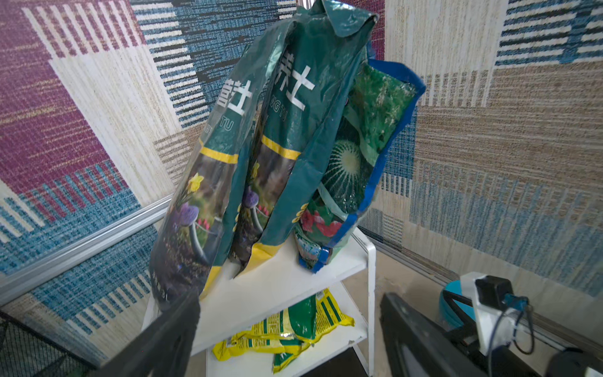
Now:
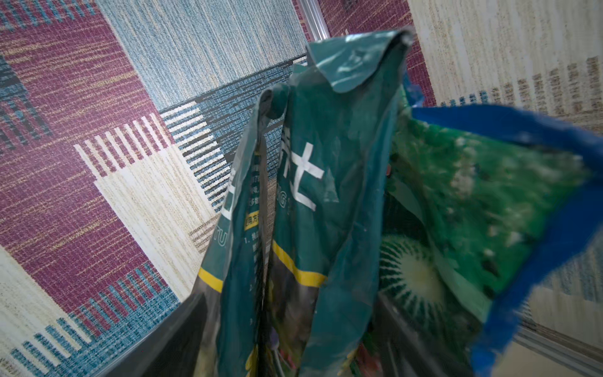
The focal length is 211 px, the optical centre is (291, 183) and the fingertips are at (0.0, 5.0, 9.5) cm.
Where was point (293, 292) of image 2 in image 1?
[277, 164]
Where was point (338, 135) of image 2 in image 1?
[329, 63]
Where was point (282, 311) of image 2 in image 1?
[265, 179]
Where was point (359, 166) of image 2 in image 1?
[337, 83]
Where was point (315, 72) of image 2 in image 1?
[323, 20]
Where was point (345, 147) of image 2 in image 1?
[331, 71]
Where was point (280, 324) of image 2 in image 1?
[262, 188]
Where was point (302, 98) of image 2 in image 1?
[309, 34]
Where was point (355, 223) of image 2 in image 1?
[327, 116]
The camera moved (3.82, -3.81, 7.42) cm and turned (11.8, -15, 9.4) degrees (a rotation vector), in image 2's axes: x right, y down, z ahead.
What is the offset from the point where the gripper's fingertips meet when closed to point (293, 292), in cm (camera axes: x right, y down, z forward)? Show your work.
In image 1: (277, 164)
Lens distortion: small, but non-square pixels can throw off triangulation
Estimated depth ≈ 12.6 cm
Right of the camera ≈ 0.1 cm
Down from the camera ≈ 6.1 cm
Offset = (right, down, depth) − fingertips = (0.1, 6.1, 12.6) − (0.0, 5.0, 9.5) = (0.1, 1.1, 3.1) cm
Is that point where the fingertips would close? no
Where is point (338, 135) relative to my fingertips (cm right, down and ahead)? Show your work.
In image 1: (329, 63)
Lens distortion: small, but non-square pixels can throw off triangulation
Estimated depth ≈ 8.7 cm
Right of the camera = (x − centre x) × depth / focal length = (338 − 291) × 8.7 / 211 = 1.9 cm
Down from the camera = (y − centre y) × depth / focal length = (135 − 183) × 8.7 / 211 = -2.0 cm
Offset = (right, down, depth) − fingertips = (1.9, -2.0, 8.7) − (0.0, 5.0, 9.5) = (1.9, -7.0, -0.8) cm
Is that point where the fingertips would close? no
